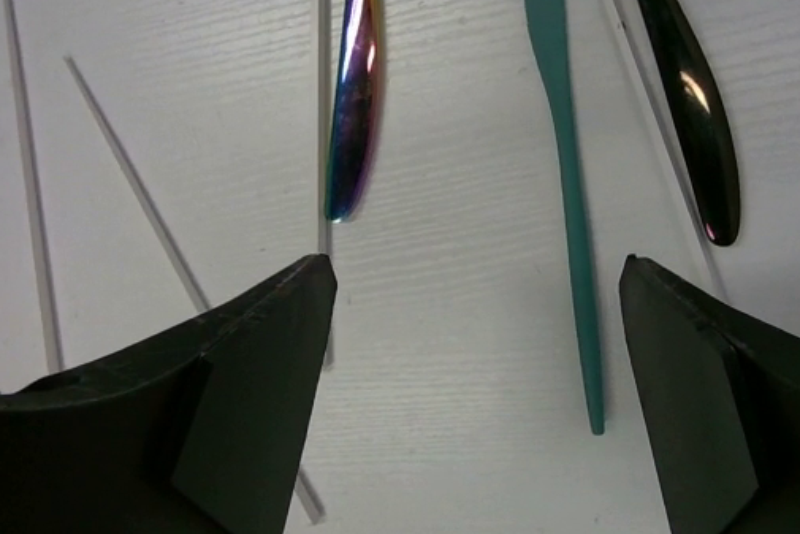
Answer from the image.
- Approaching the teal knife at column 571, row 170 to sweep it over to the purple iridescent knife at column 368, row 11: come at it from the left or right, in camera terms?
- Right.
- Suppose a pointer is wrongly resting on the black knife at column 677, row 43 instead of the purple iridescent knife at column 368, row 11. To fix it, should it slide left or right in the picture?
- Left.
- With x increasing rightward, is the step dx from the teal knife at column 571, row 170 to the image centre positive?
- No.
